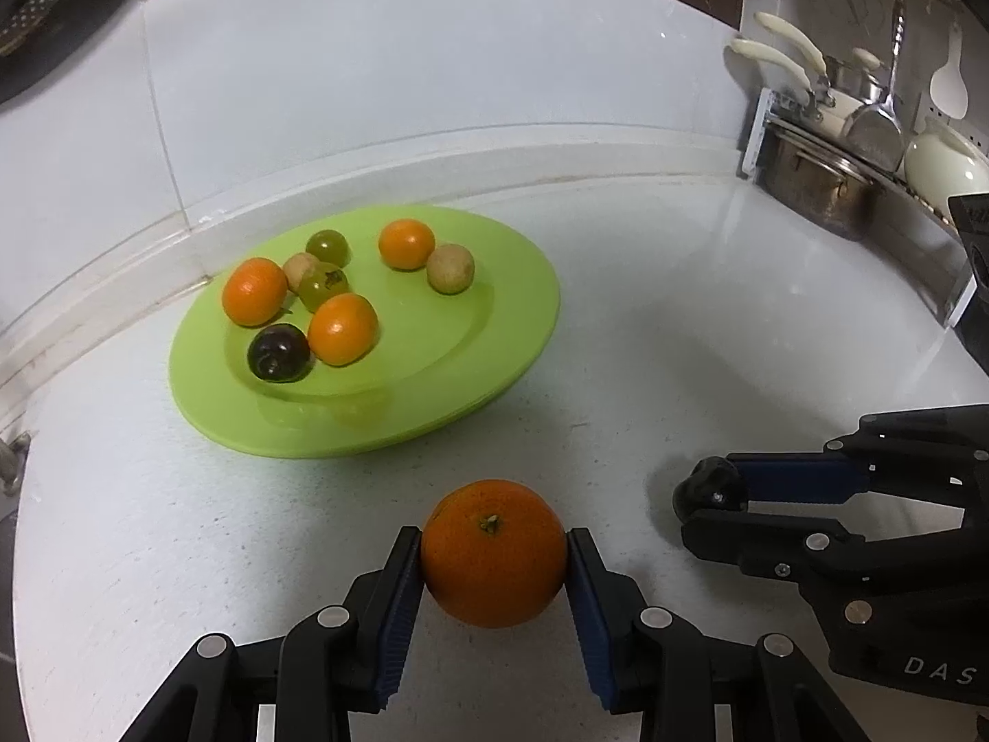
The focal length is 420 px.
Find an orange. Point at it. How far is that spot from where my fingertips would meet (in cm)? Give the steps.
Where the fingertips would meet: pixel (492, 540), depth ~ 13.1 cm
Orange: pixel (492, 540), depth ~ 9.8 cm
Forward = object depth - fingertip depth = 9.8 - 13.1 = -3.3 cm
Right of the fingertips ~ 0.0 cm
Down from the fingertips ~ -0.9 cm
Straight-line distance = sqrt(forward**2 + right**2 + down**2) = sqrt((-3.3)**2 + 0.0**2 + (-0.9)**2) = 3.4 cm
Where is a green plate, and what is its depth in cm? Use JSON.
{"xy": [443, 357], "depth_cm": 19.2}
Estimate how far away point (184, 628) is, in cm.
11.4
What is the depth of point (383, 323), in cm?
21.0
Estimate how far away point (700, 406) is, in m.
0.187
